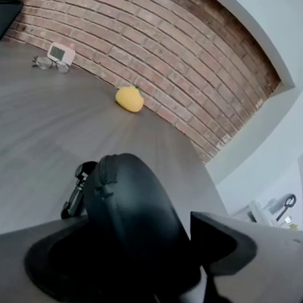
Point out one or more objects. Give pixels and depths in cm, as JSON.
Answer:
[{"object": "case", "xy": [132, 201], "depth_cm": 8.2}]

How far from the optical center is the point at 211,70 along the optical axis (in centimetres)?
50.9

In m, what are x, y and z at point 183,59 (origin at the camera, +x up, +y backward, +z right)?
(0.443, -0.492, 0.155)

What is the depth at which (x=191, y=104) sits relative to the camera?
599 millimetres

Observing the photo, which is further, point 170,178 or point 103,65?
point 103,65

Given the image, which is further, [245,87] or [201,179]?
[245,87]

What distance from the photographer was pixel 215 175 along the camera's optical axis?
0.67 meters

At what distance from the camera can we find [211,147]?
72.7 cm

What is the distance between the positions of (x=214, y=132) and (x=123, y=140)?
62.1cm

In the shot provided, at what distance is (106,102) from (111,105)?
0.02m

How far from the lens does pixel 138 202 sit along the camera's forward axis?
0.274 feet

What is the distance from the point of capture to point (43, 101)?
0.17 m

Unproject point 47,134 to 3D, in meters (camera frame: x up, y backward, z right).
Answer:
(0.024, -0.130, -0.139)

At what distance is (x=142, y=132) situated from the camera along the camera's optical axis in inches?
12.95

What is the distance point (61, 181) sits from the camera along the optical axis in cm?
10.4

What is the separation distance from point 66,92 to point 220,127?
74.1 cm

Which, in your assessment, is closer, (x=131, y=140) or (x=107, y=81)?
(x=131, y=140)
